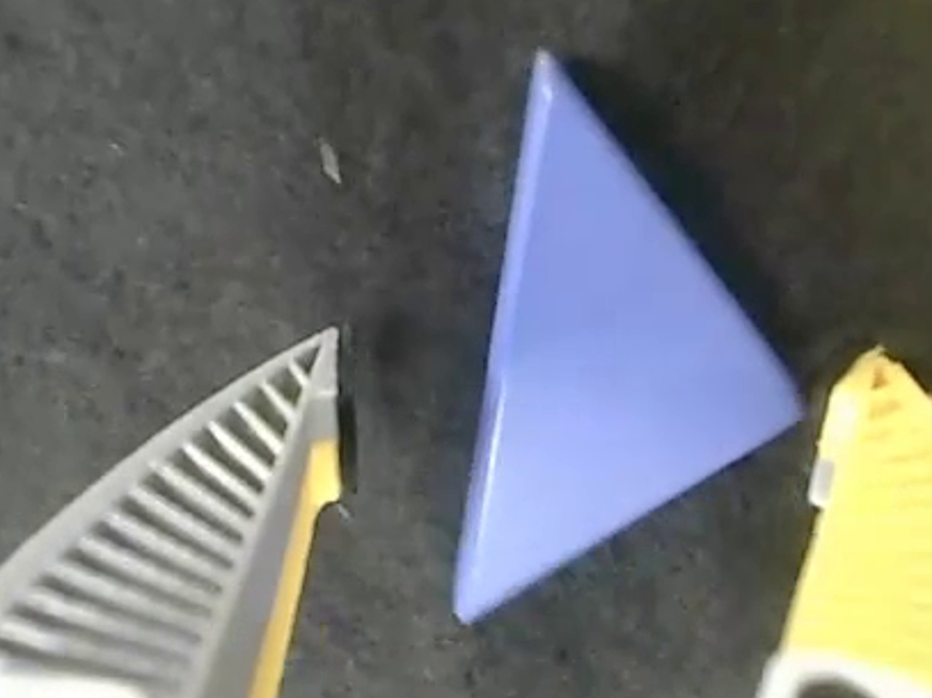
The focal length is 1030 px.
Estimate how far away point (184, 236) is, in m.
0.14
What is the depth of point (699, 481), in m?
0.13
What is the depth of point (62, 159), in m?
0.14
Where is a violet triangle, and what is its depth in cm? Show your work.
Pixel: (617, 360)
Edge pixels: (491, 335), (799, 381)
Apparent span = √((799 - 491)² + (381 - 335)²) = 311 px
True span ≈ 3.7 cm
Distance from the camera = focal length × true span / apparent span = 1030 × 3.7 / 311 = 12.3 cm
